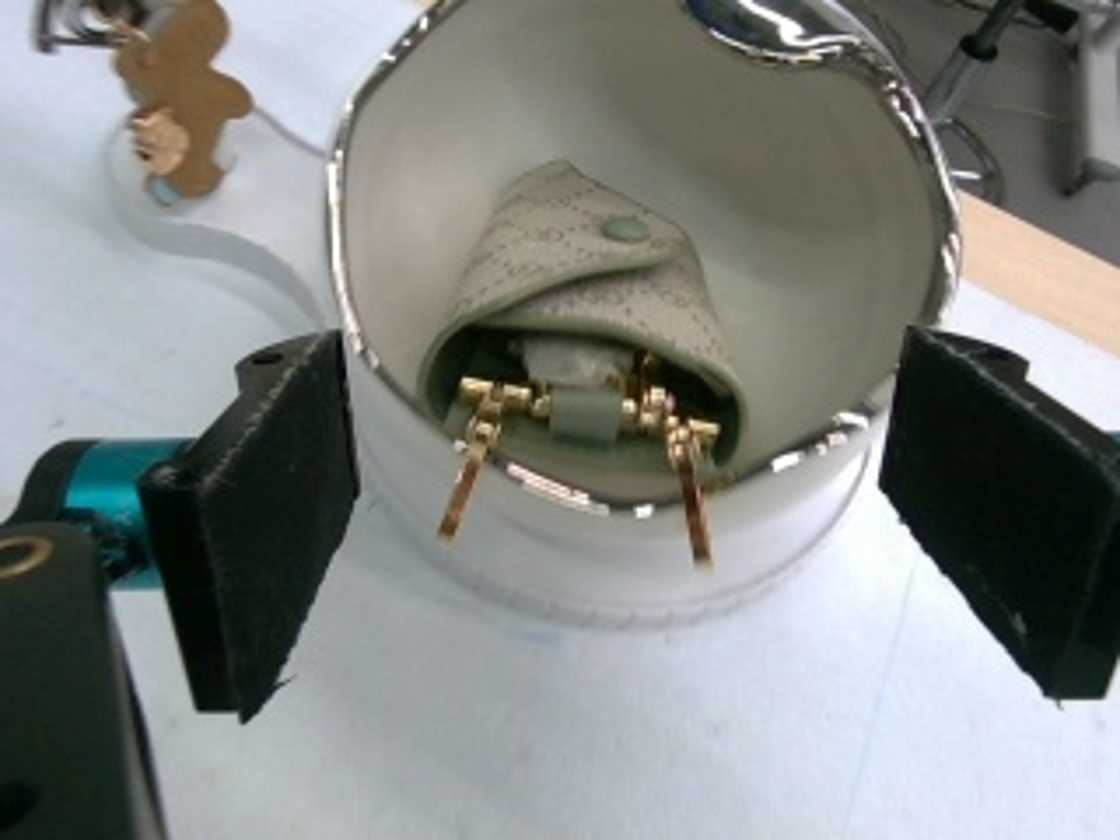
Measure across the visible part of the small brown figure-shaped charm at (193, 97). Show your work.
Real size ≈ 3.0 cm
Edges: (134, 113), (240, 86)
Size in the image = √((240 - 134)² + (113 - 86)²) = 109 px
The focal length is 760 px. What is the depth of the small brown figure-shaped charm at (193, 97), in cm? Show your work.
Depth = focal length · real size / size in the image = 760 · 3.0 / 109 = 20.9 cm
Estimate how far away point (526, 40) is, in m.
0.173
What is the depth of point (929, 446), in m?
0.101
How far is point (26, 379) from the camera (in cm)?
20.8
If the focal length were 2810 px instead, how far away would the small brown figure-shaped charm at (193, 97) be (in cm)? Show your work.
Depth = focal length · real size / size in the image = 2810 · 3.0 / 109 = 77.3 cm
